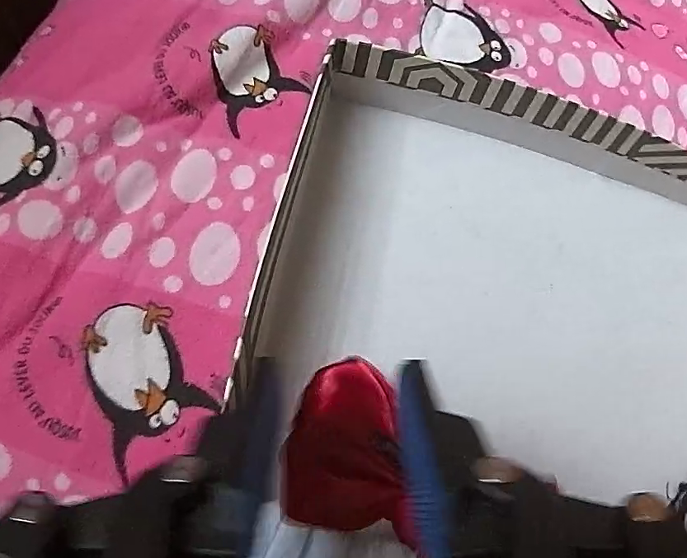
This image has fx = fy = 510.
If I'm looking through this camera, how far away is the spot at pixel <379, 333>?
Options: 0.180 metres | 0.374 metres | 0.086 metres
0.180 metres
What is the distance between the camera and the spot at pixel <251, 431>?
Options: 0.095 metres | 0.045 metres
0.095 metres
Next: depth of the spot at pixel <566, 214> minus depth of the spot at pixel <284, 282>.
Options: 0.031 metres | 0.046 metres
0.031 metres
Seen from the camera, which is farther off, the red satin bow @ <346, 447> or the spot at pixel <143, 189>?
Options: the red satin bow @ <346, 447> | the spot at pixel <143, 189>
the spot at pixel <143, 189>
